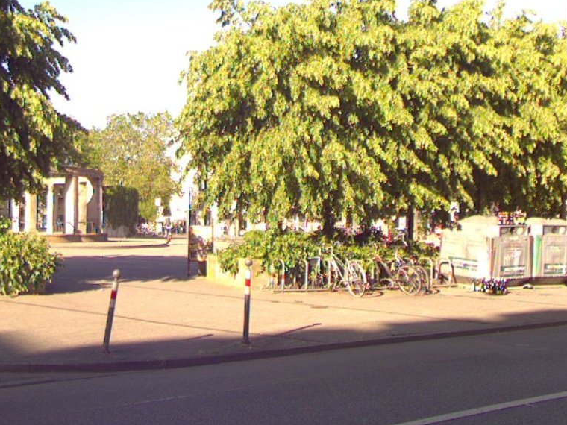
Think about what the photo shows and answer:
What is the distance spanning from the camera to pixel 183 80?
17.4 meters

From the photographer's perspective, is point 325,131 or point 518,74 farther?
point 518,74

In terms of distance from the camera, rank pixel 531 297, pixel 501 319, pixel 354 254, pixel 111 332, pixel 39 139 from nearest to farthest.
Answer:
pixel 111 332, pixel 501 319, pixel 39 139, pixel 531 297, pixel 354 254

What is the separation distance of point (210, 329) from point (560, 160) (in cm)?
1379

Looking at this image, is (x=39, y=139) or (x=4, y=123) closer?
(x=4, y=123)

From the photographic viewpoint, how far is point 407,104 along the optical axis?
17.9 meters

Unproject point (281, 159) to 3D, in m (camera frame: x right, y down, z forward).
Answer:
(-0.10, -1.22, 18.05)

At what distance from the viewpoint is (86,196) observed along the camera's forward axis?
118 ft

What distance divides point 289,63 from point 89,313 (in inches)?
313

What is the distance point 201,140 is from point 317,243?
3430 millimetres

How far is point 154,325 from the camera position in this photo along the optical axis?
10.5 meters

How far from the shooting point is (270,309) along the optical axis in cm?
1240

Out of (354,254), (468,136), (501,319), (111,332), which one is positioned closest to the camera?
(111,332)

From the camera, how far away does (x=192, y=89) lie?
16301 millimetres

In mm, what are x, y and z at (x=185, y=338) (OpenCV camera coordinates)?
(-1290, 1576, 9520)

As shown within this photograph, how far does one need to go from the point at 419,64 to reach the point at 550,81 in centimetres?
511

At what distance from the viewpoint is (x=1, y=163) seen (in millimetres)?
13618

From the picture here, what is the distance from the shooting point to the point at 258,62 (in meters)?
15.6

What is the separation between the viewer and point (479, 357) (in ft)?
29.3

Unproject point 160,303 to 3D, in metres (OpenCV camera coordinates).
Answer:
(-2.13, 1.51, 12.58)

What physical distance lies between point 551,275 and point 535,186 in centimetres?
293

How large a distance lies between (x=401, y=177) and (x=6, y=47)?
9.56 meters

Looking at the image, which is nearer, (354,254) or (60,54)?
(60,54)
